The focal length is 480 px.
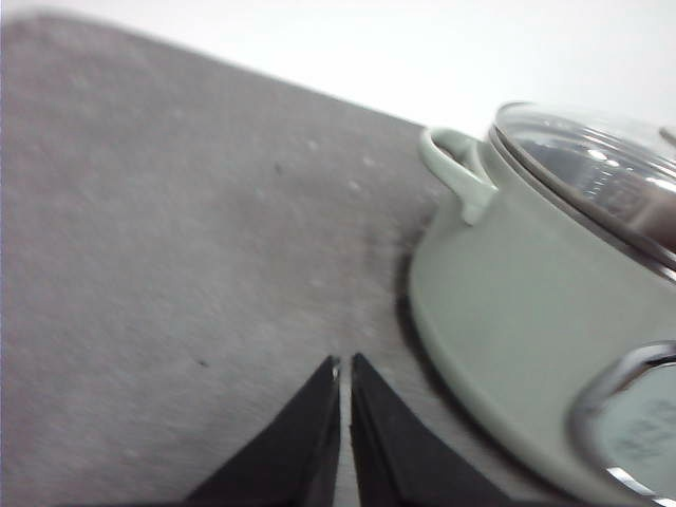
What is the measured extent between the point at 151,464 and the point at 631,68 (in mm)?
757

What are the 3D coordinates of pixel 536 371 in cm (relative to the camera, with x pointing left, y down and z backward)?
(-8.6, 5.5, -22.4)

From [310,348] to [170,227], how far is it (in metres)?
0.13

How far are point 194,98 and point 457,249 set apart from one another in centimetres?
38.6

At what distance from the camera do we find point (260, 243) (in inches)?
13.91

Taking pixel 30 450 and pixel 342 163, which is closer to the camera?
pixel 30 450

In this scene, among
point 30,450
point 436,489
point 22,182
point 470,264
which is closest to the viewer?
point 436,489

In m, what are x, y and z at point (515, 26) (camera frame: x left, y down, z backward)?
(-0.221, -0.304, -0.649)

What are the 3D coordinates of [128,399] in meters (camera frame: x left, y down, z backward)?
(0.103, 0.068, -0.223)

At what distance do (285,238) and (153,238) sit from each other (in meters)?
0.10

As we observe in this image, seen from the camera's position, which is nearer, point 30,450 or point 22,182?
point 30,450

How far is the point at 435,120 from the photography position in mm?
735

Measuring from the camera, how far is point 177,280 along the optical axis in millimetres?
295

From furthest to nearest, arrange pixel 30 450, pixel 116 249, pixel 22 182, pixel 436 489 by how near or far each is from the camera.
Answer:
pixel 22 182
pixel 116 249
pixel 30 450
pixel 436 489

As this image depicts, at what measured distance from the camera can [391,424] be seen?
79 mm

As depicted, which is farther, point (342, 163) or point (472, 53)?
point (472, 53)

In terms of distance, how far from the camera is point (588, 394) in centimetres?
20.9

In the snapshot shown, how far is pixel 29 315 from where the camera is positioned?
0.24m

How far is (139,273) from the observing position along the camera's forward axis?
0.949 ft

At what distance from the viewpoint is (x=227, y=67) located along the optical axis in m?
0.65

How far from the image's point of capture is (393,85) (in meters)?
0.70

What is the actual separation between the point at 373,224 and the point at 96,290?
0.23 m

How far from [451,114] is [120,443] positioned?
647 mm
